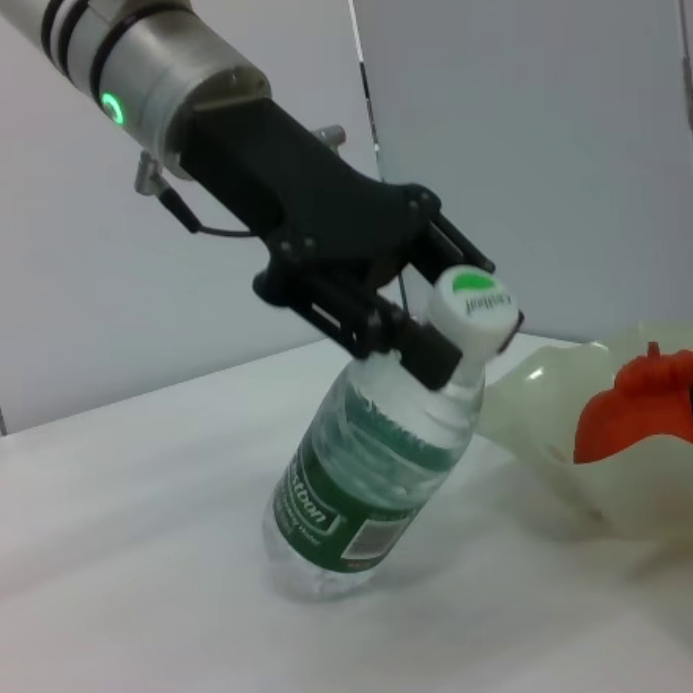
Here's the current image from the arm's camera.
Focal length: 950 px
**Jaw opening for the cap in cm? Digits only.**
3.5

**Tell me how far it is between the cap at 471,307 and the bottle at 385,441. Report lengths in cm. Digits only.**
6.5

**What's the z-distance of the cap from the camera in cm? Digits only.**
34.8

